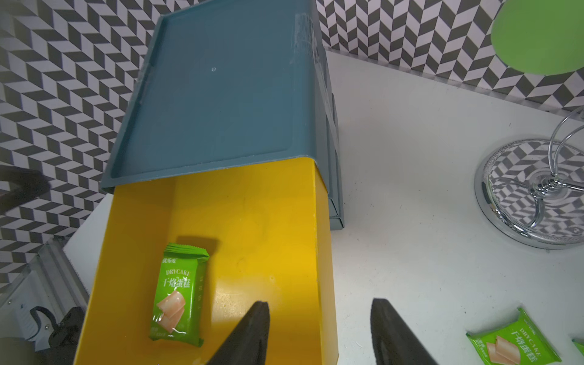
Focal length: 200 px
How much larger is the depth of pixel (253, 240) than that of pixel (377, 342)?
12.0 cm
How far into the scene is the green packet @ (180, 293), counting from the camera?
19.4 cm
Find the distance between pixel (537, 227) and the camera.
25.8 cm
What's the depth of pixel (502, 194) in this frame?
28.1 cm
I'd like to know the distance between pixel (502, 194) and the yellow drawer @ (262, 221).
32.8 cm
Is the distance from the camera to the yellow drawer @ (262, 221) smaller than the distance from the camera to pixel (397, 228)? Return a boolean.
true
How far does pixel (74, 152) lie from the point of view of this shot?
46.6 cm
From the viewpoint of this shot, is pixel (524, 240) under 40 cm away? Return a boolean.
true
